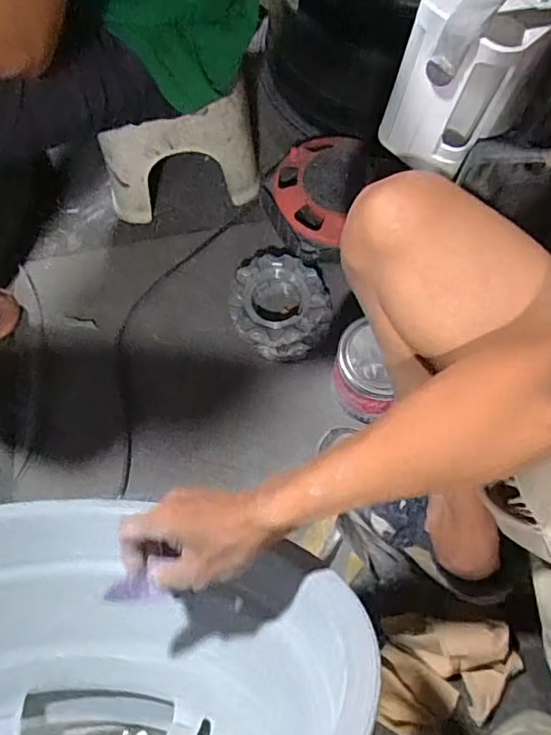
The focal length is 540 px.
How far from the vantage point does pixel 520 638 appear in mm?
675

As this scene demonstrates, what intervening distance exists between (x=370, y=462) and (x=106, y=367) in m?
0.479

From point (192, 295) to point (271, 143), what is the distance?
11.99 inches

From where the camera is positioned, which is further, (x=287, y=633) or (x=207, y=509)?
(x=287, y=633)

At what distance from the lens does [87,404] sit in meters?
0.739

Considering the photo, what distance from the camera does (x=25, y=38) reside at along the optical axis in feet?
1.196

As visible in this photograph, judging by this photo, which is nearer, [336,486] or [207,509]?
[336,486]

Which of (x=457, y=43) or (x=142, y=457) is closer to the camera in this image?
(x=457, y=43)

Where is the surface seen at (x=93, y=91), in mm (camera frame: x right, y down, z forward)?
(-181, -276, 506)

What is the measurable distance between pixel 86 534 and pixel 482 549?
1.352 ft

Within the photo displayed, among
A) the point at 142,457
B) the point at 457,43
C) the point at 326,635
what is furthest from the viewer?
the point at 142,457

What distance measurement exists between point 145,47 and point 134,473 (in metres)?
0.499

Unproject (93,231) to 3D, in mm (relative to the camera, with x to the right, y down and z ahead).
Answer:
(-287, -216, 824)

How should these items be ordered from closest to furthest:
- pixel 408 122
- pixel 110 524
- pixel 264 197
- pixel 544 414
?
pixel 544 414, pixel 408 122, pixel 110 524, pixel 264 197

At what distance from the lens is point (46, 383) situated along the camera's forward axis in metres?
0.749

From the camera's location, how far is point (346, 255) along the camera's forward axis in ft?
1.429

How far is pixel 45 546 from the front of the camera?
1.887ft

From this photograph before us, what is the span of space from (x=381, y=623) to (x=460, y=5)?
631mm

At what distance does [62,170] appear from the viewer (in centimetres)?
76.9

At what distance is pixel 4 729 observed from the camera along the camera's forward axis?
56.0cm

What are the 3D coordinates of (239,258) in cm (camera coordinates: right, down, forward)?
(-5.5, -16.7, 79.1)

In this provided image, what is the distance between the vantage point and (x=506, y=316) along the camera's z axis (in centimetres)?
39.3

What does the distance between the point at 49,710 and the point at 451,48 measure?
74.4cm
